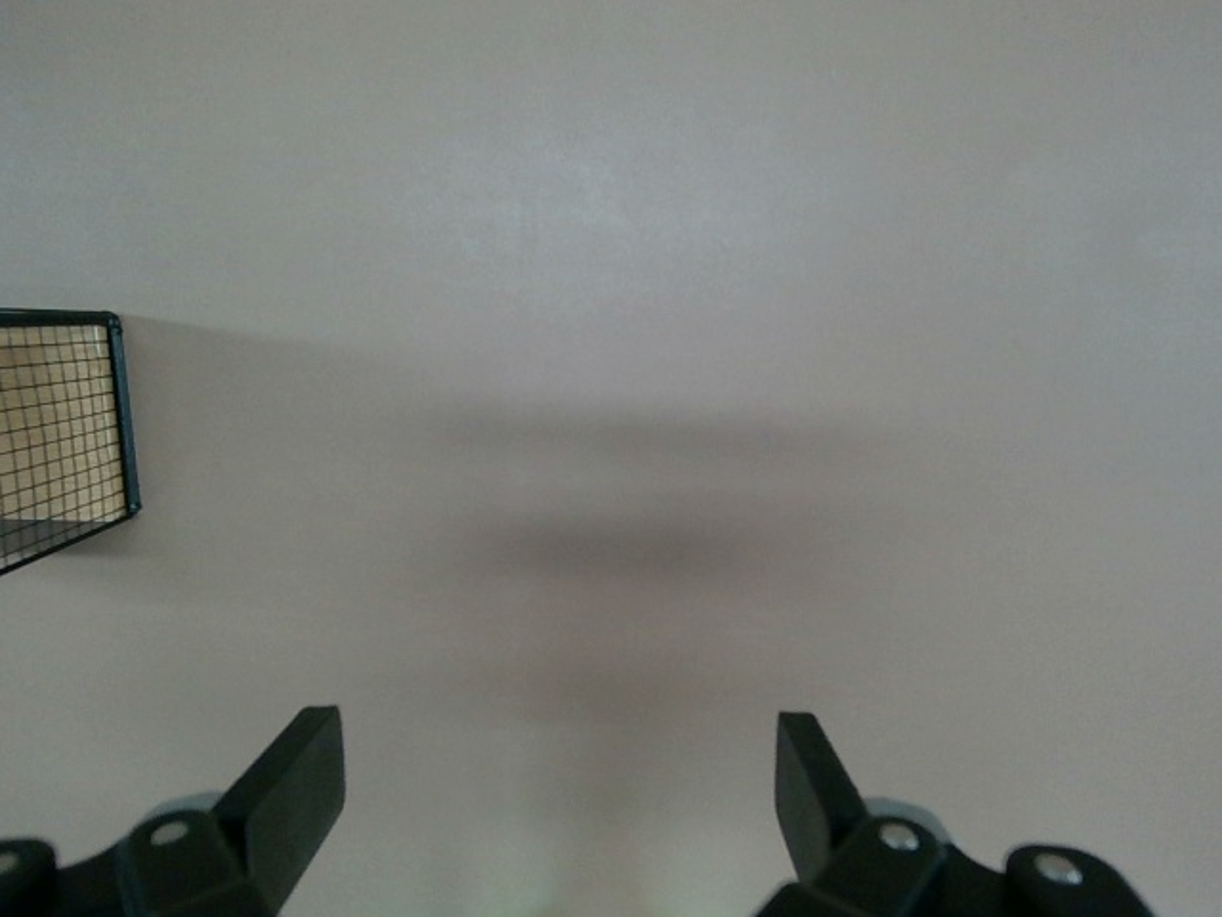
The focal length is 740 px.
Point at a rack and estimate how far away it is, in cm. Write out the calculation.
Position in the image: (67, 430)
Edges: (70, 312), (70, 543)
Apparent size = 543 - 312 = 231 px
Actual size ≈ 16.8 cm
Depth = focal length · actual size / apparent size = 740 · 16.8 / 231 = 53.8 cm
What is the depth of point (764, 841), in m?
0.650
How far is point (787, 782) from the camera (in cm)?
14.3
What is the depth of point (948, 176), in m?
0.532
